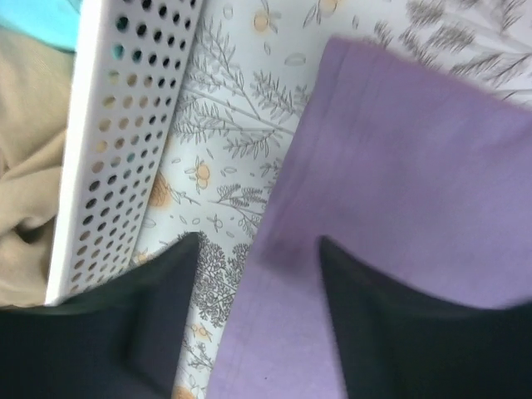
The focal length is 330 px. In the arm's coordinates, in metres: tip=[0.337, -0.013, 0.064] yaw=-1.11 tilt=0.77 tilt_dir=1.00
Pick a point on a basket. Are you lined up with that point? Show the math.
Basket: at (108, 167)
Going straight down, the gripper lands at: (296, 214)
Offset right in the image ≈ -0.085 m
Offset up in the image ≈ 0.030 m
Image right, in the arm's axes = (cos(yaw), sin(yaw)) = (cos(-1.11), sin(-1.11)) = (0.445, -0.896)
Image up, in the arm's axes = (-sin(yaw), cos(yaw)) = (0.896, 0.445)
Move = offset right × image right + offset up × image up = -0.085 × (0.445, -0.896) + 0.030 × (0.896, 0.445) = (-0.011, 0.090) m
Goal = tip + move = (0.337, -0.013) + (-0.011, 0.090) = (0.326, 0.077) m
Length of the move = √((-0.011)² + 0.090²) = 0.091 m
Lined up (within 0.02 m)? 0.091 ≥ 0.02, so no
